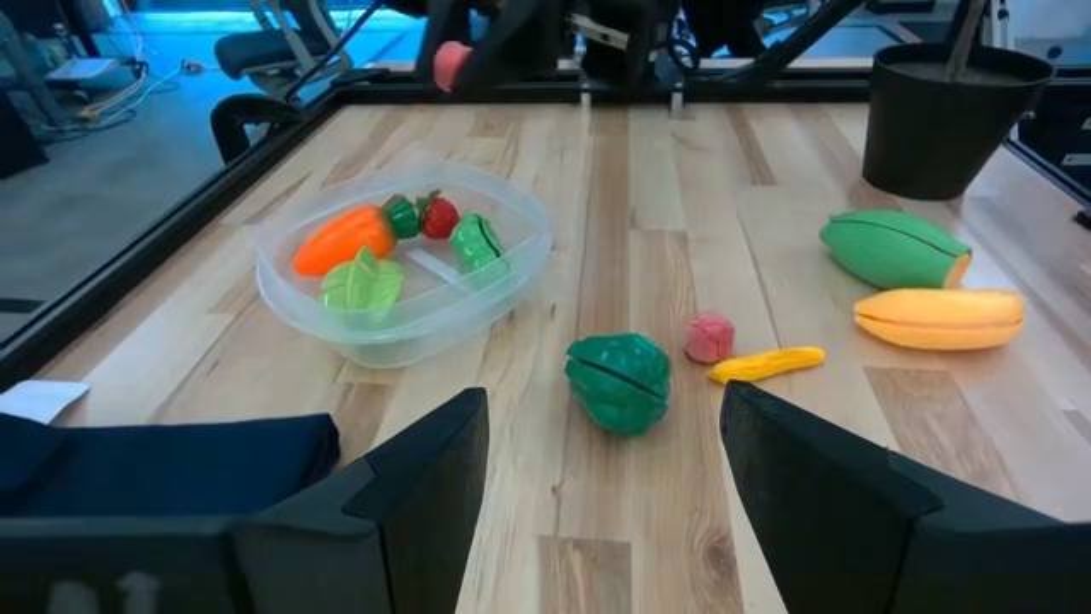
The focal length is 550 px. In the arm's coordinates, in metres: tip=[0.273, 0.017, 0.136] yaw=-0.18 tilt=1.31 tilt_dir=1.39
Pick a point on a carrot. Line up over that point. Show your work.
Carrot: at (338, 237)
Going straight down, the gripper lands: below the picture
Offset right in the picture ~ -0.155 m
Offset up in the picture ~ 0.256 m
Picture right, in the arm's axes = (cos(yaw), sin(yaw)) = (cos(-0.18), sin(-0.18)) = (0.984, -0.179)
Picture up, in the arm's axes = (-sin(yaw), cos(yaw)) = (0.179, 0.984)
Move = offset right * picture right + offset up * picture up = -0.155 * (0.984, -0.179) + 0.256 * (0.179, 0.984) = (-0.107, 0.280) m
Goal = tip + move = (0.273, 0.017) + (-0.107, 0.280) = (0.166, 0.297) m
Distance to move = sqrt((-0.107)**2 + 0.280**2) = 0.300 m
Lined up already (within 0.02 m)? 0.300 >= 0.02, so no
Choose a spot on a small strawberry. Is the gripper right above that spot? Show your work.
Small strawberry: at (440, 215)
Going straight down, the gripper lands: below the picture
Offset right in the picture ~ -0.094 m
Offset up in the picture ~ 0.298 m
Picture right, in the arm's axes = (cos(yaw), sin(yaw)) = (cos(-0.18), sin(-0.18)) = (0.984, -0.179)
Picture up, in the arm's axes = (-sin(yaw), cos(yaw)) = (0.179, 0.984)
Move = offset right * picture right + offset up * picture up = -0.094 * (0.984, -0.179) + 0.298 * (0.179, 0.984) = (-0.039, 0.310) m
Goal = tip + move = (0.273, 0.017) + (-0.039, 0.310) = (0.234, 0.327) m
Distance to move = sqrt((-0.039)**2 + 0.310**2) = 0.312 m
Lined up (within 0.02 m)? 0.312 >= 0.02, so no
